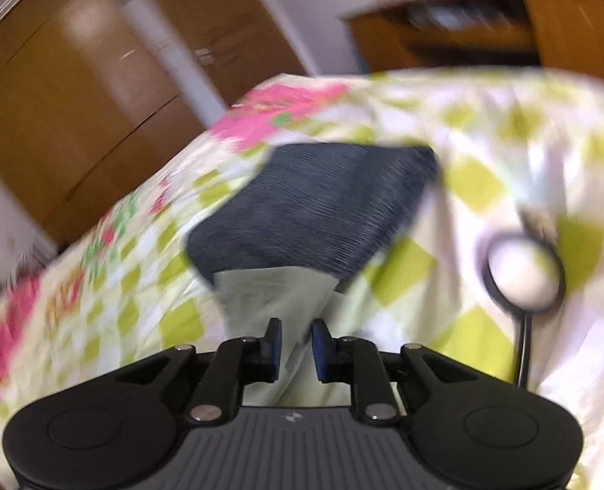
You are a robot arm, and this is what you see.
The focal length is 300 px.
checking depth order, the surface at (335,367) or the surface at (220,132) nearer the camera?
The surface at (335,367)

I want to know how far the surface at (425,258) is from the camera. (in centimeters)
20.9 cm

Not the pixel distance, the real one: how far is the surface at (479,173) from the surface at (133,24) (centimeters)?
287.8 cm

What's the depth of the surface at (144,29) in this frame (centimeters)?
182.8 cm

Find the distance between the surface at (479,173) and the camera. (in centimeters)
21.7 cm

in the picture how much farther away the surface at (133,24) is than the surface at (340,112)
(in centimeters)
122.0 cm

